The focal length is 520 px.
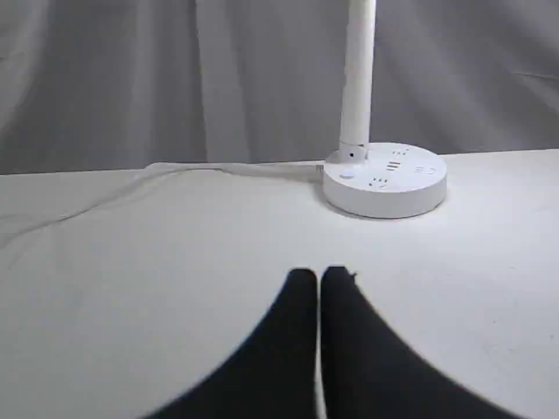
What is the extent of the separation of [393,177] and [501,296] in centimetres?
18.5

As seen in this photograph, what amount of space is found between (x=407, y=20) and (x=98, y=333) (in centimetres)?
119.5

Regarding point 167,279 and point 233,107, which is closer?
point 167,279

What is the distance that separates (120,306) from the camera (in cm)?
45.8

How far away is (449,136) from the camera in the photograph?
1469 mm

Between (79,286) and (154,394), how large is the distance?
15.9 cm

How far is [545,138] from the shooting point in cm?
146.2

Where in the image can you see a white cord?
[217, 169]

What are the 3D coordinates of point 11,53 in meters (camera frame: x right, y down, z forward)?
(-0.694, -0.406, 1.395)

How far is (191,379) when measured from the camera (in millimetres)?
381

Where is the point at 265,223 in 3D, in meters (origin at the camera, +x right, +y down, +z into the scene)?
(-0.014, 0.015, 0.563)

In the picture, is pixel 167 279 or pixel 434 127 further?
pixel 434 127

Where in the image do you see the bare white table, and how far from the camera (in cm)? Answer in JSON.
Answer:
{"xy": [119, 303], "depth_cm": 46.1}

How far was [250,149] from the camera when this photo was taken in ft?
4.813

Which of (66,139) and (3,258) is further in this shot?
(66,139)

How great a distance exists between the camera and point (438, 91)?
1419 mm

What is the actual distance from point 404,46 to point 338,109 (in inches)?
9.59

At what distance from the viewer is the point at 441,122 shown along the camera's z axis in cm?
145.3

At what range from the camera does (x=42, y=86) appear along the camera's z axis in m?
1.424

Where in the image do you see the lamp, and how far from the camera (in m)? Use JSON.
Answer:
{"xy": [383, 180], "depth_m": 0.568}
